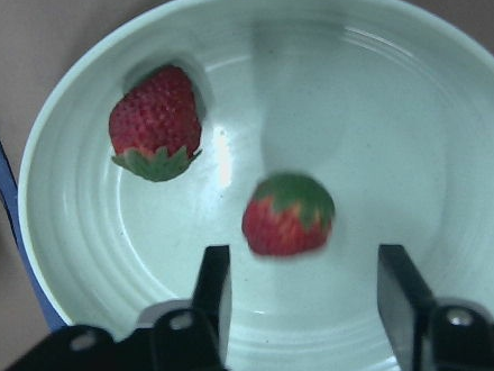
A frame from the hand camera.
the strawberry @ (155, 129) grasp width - 29 mm
